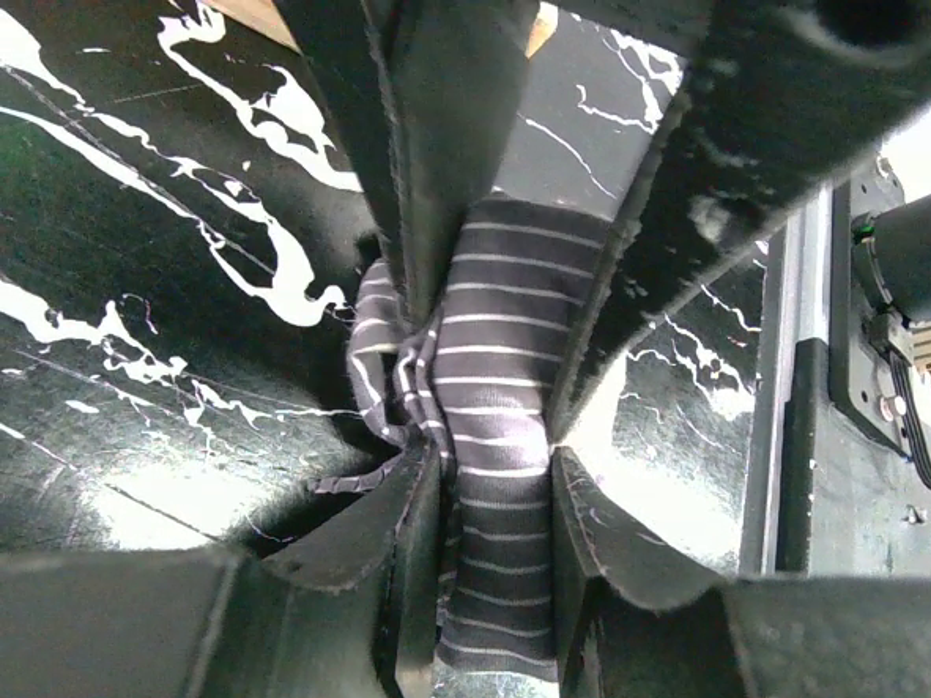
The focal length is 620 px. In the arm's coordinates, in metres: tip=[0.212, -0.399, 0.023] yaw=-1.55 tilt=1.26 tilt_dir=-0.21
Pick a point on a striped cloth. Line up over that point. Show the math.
Striped cloth: pixel (467, 382)
Going straight down, the gripper lands at: (461, 473)
Gap right in the image ≈ -0.022 m
Gap up in the image ≈ 0.010 m
Image right, in the arm's axes = (cos(yaw), sin(yaw)) = (cos(-1.55), sin(-1.55)) = (0.021, -1.000)
Image up, in the arm's axes = (-sin(yaw), cos(yaw)) = (1.000, 0.021)
Move = gap right * image right + gap up * image up = -0.022 * (0.021, -1.000) + 0.010 * (1.000, 0.021) = (0.010, 0.022) m
Goal = tip + move = (0.212, -0.399) + (0.010, 0.022) = (0.222, -0.377) m
Length of the move = sqrt(0.010^2 + 0.022^2) = 0.024 m
Lined up before moving (within 0.02 m)? 0.024 >= 0.02, so no
